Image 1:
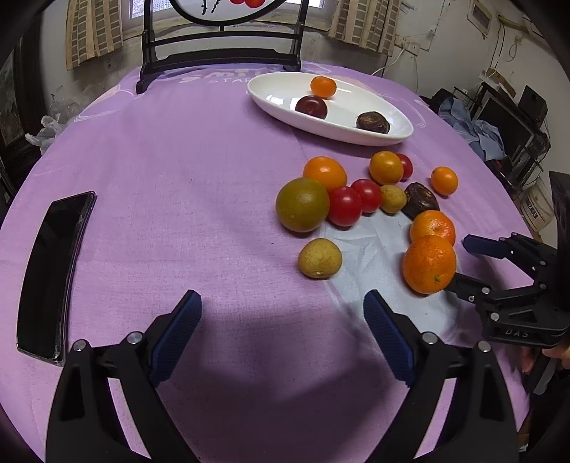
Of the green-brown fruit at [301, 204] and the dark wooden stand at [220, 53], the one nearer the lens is the green-brown fruit.
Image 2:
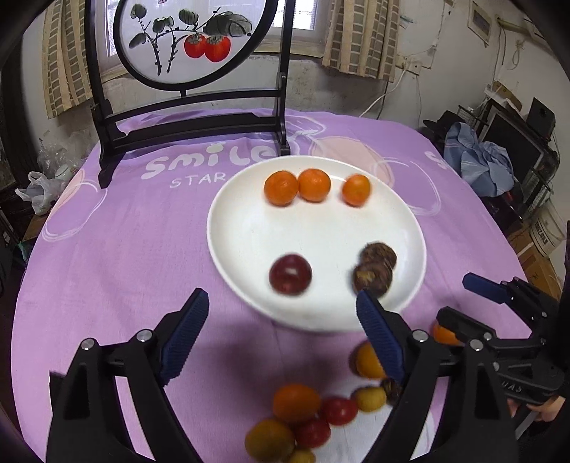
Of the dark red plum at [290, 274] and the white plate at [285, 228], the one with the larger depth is the white plate.
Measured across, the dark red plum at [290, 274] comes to 1.5 inches.
